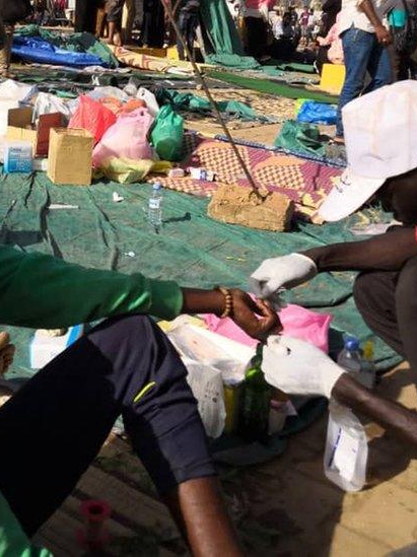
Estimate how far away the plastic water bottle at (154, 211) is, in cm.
518.0
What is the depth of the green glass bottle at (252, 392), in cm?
270.9
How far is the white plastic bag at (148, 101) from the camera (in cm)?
703.7
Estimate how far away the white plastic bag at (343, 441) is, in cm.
246.9
